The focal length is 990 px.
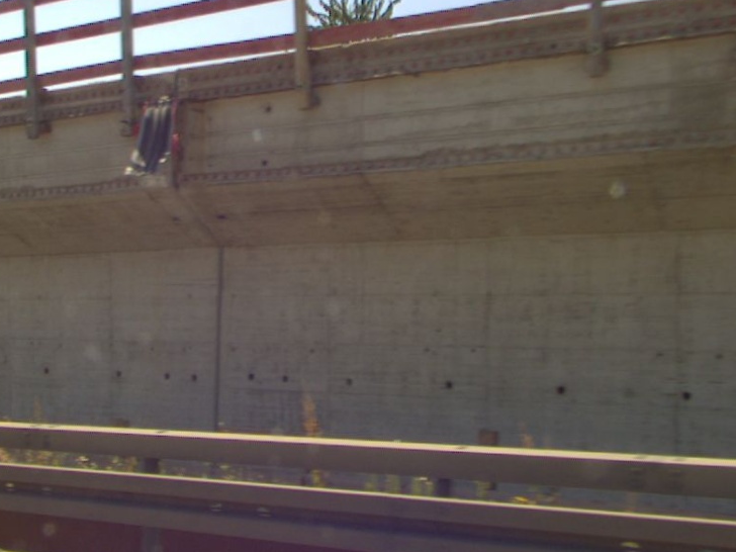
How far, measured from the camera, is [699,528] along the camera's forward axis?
778 centimetres

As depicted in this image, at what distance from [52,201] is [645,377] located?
21.7 ft

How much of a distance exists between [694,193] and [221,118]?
14.8 ft

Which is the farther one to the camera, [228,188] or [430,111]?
[228,188]

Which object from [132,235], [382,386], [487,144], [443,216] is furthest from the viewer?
[132,235]

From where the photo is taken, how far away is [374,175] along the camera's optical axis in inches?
371

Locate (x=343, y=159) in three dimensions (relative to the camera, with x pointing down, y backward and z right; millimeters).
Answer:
(-1059, -9568, -255)

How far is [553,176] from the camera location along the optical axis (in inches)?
353

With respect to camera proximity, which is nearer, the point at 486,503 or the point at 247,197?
the point at 486,503

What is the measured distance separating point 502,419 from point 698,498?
17.0ft

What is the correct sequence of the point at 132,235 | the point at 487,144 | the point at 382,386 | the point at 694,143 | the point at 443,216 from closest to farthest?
the point at 694,143
the point at 487,144
the point at 443,216
the point at 382,386
the point at 132,235

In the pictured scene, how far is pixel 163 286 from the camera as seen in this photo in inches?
459

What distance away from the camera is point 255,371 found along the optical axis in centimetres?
1111

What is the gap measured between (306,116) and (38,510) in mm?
4867

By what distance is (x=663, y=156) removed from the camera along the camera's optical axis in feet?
27.8

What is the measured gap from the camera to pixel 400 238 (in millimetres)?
10366

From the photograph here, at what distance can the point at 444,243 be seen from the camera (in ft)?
33.6

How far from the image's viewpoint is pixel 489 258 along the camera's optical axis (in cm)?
1006

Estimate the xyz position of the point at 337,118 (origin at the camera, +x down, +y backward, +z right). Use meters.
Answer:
(-1.44, -9.61, -0.32)

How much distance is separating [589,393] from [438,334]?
1.57 meters

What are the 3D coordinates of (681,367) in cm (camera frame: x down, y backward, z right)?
(81, -932, 278)

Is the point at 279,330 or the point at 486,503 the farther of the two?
the point at 279,330

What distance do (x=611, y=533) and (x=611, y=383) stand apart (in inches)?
53.0
